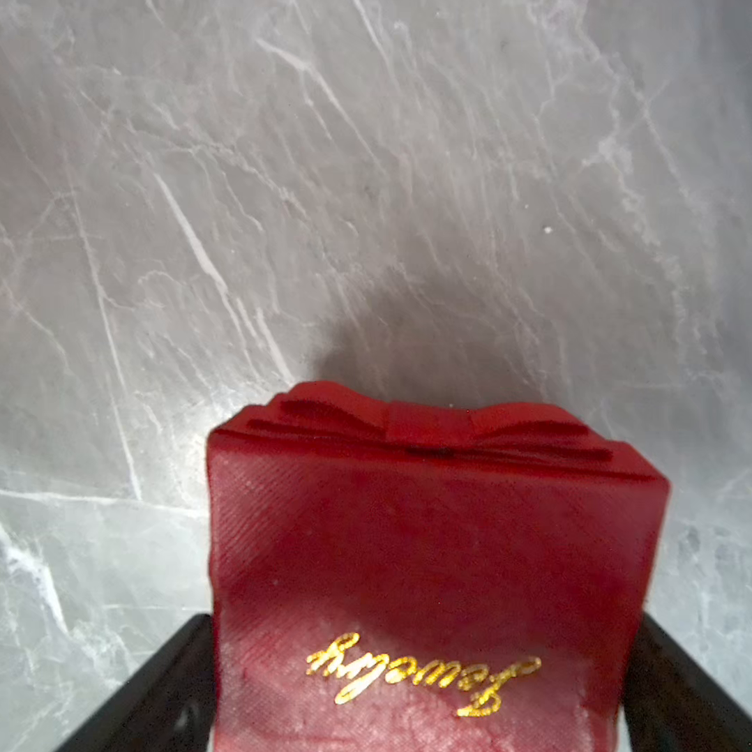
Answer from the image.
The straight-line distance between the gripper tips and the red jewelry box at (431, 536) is 2.7 centimetres.
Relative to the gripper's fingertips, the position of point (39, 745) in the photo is lower.
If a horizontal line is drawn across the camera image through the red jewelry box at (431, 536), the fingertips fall below it.
